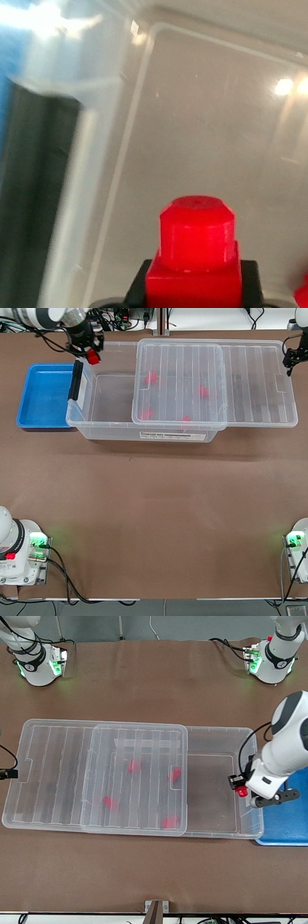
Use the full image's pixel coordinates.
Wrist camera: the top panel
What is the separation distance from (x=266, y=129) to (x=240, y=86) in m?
0.049

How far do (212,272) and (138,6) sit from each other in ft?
0.888

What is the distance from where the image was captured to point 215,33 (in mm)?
347

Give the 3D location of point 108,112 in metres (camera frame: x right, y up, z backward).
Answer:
(-0.039, 0.037, -0.360)

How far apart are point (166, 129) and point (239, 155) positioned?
7.5 centimetres

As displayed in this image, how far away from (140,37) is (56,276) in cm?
21.4

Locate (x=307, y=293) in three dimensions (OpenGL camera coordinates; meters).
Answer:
(0.158, -0.145, -0.380)

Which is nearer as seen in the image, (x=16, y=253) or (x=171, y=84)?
(x=16, y=253)

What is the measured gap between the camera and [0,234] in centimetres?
22.0

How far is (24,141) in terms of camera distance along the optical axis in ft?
0.679

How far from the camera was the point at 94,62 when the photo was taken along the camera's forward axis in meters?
0.277

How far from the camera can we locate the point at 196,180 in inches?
15.01

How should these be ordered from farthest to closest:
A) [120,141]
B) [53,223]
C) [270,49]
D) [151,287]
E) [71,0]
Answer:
[120,141] > [270,49] > [53,223] > [71,0] > [151,287]

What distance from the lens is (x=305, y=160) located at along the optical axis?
37.0 cm

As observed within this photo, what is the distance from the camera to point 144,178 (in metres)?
0.383

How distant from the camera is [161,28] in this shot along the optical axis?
351 millimetres

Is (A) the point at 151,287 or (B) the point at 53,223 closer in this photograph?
(A) the point at 151,287

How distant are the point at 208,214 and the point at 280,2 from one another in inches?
6.60

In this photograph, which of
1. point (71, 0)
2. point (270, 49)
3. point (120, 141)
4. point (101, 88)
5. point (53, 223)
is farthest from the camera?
point (120, 141)

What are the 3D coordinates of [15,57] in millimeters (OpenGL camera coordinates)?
(-120, 86, -367)

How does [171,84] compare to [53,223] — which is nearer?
[53,223]

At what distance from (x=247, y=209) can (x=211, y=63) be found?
0.149 meters

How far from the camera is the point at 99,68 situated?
0.294 metres
